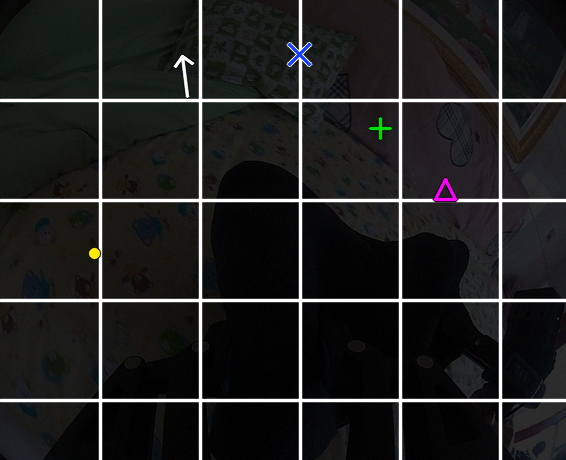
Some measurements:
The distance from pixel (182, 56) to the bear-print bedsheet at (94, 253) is 35 cm.
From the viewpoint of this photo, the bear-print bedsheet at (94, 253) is 15 cm away.
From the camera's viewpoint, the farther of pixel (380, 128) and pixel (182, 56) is pixel (380, 128).
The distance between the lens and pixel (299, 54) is 36 cm.
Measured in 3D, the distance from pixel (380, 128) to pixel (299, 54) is 27 cm.
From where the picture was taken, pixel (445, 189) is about 58 cm away.
